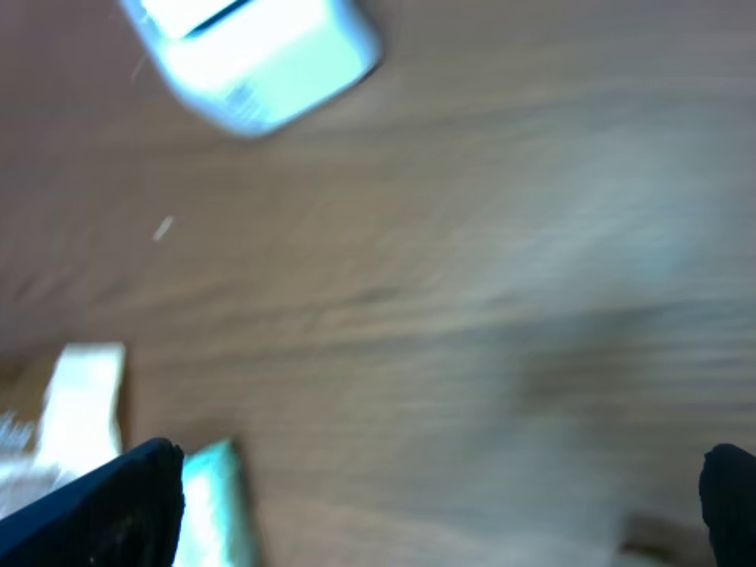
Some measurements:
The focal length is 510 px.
### The bottle: offset from the fingertips, in the hand frame? Give it in inches. Round it.
That's 4 inches left, 3 inches up and 7 inches forward.

### Am I, at my fingertips, closer than 30 inches to the packet at (40, 396)?
yes

